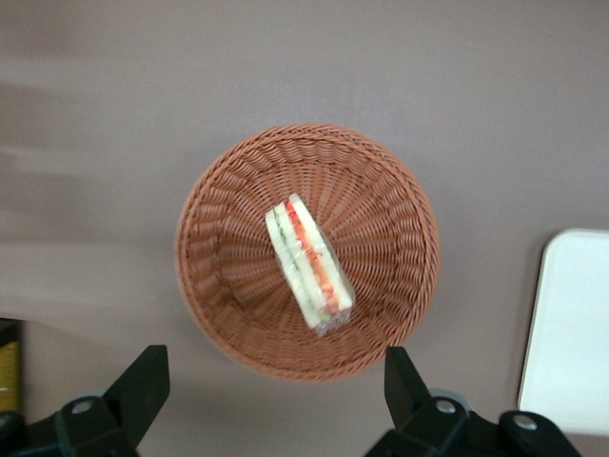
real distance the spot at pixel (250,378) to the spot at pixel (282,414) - 6.7 cm
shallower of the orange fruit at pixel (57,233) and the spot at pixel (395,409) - not in view
